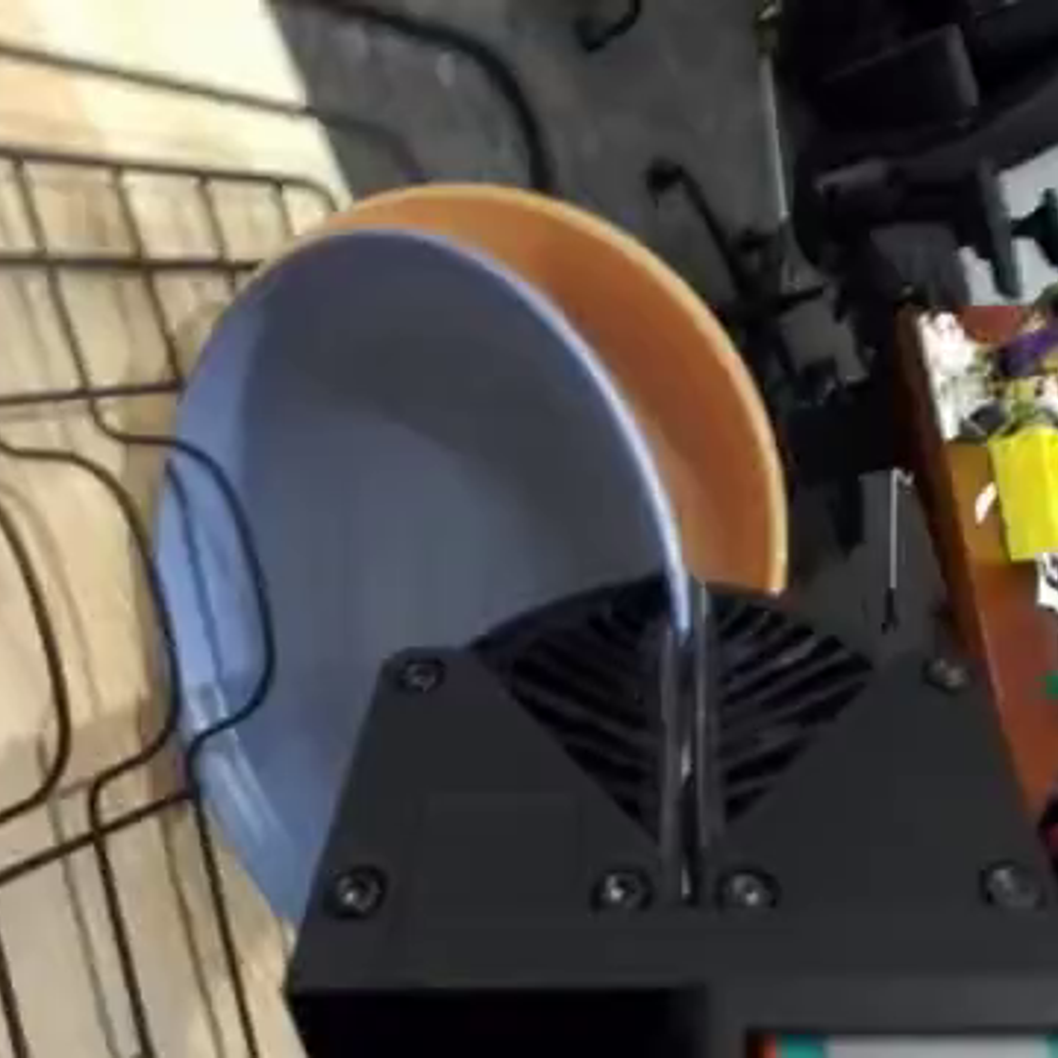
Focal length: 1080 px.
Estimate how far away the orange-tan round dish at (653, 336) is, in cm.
27.4
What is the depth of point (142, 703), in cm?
28.7
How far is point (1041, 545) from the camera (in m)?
1.42
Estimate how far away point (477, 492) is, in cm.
22.5
